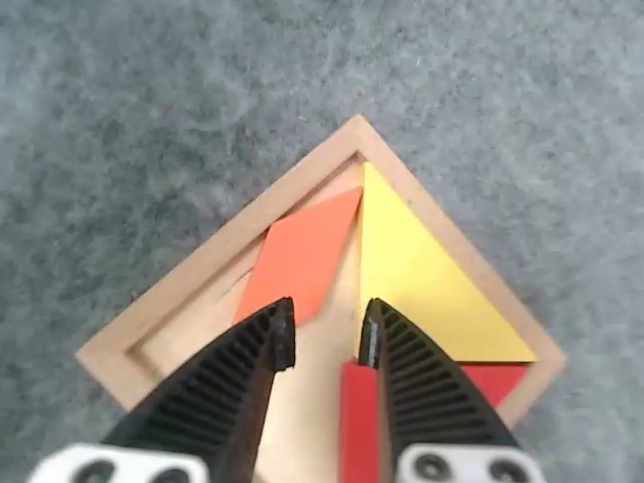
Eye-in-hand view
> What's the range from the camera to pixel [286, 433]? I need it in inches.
It's 6.1 inches away.
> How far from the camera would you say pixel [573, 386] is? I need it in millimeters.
Looks like 181 millimeters.
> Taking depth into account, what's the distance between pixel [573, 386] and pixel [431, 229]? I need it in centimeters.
Looks like 8.6 centimeters.
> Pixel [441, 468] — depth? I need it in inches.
The camera is 2.9 inches from pixel [441, 468].
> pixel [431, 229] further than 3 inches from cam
yes
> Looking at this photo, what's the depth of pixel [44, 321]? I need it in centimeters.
Around 14.4 centimeters.
